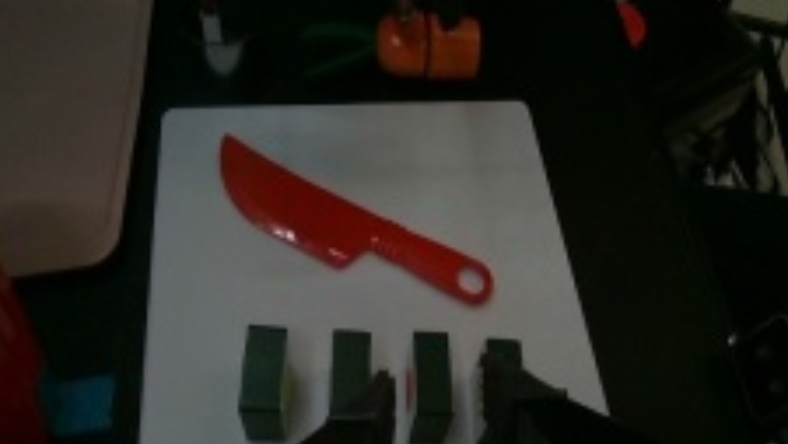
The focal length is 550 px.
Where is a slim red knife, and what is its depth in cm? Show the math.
Position in the image: (274, 201)
Endpoints: (222, 171), (482, 302)
Size in pixels = √((482 - 222)² + (302 - 171)²) = 291 px
Physical size ≈ 17.6 cm
Depth = focal length × physical size / size in pixels = 550 × 17.6 / 291 = 33.3 cm
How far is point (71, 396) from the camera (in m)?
0.285
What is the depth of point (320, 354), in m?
0.314
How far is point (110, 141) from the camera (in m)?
0.348
